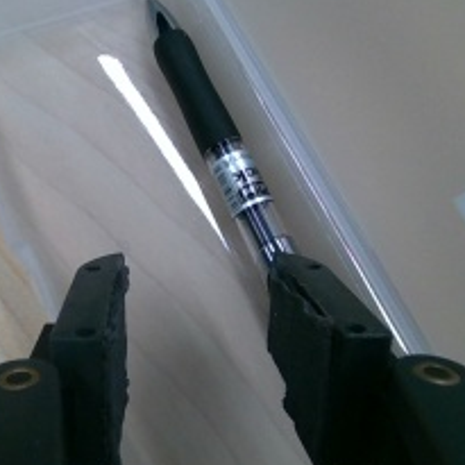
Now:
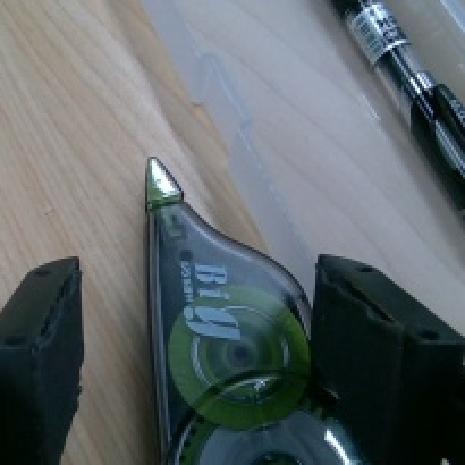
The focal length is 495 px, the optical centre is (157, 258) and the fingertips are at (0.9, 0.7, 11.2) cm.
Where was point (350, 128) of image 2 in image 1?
[205, 292]
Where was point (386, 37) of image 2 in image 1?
[244, 193]
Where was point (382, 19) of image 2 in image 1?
[239, 171]
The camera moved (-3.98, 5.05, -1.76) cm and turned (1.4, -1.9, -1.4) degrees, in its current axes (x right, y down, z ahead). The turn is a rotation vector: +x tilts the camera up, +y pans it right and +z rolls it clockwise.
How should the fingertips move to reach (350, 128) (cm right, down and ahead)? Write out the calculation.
Match in image 1: (205, 292)
Lens distortion: small
With the camera's turn undone = (205, 292) rotated by (-1.4, 1.9, 1.4) degrees = (221, 306)
Disparity in y = 306 - 128 = 178 px
Pixels from centre = 306 - 258 = 48 px
Depth = (focal length * move down - pixels from centre * move ahead) / disparity = (495 * 5.05 - 48 * (-1.76)) / 178 = (2499.75 - (-84.48)) / 178 = 2584.23 / 178 = 14.5 cm
Right of the camera = (x - centre x) * depth / focal length = (350 - 157) * 14.5 / 495 = 5.7 cm
Down from the camera = (y - centre y) * depth / focal length = (128 - 258) * 14.5 / 495 = -3.8 cm
Offset = (right, down, depth) - fingertips = (5.7, -3.8, 14.5) - (0.9, 0.7, 11.2) = (4.8, -4.5, 3.3) cm
Between the fingers? no
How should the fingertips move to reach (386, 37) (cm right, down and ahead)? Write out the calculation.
Match in image 1: (244, 193)
Lens distortion: small
With the camera's turn undone = (244, 193) rotated by (-1.4, 1.9, 1.4) degrees = (262, 207)
Disparity in y = 207 - 37 = 170 px
Pixels from centre = 207 - 258 = -51 px
Depth = (focal length * move down - pixels from centre * move ahead) / disparity = (495 * 5.05 - (-51) * (-1.76)) / 170 = (2499.75 - 89.76) / 170 = 2409.99 / 170 = 14.2 cm
Right of the camera = (x - centre x) * depth / focal length = (386 - 157) * 14.2 / 495 = 6.6 cm
Down from the camera = (y - centre y) * depth / focal length = (37 - 258) * 14.2 / 495 = -6.3 cm
Offset = (right, down, depth) - fingertips = (6.6, -6.3, 14.2) - (0.9, 0.7, 11.2) = (5.7, -7.0, 3.0) cm
Between the fingers? no
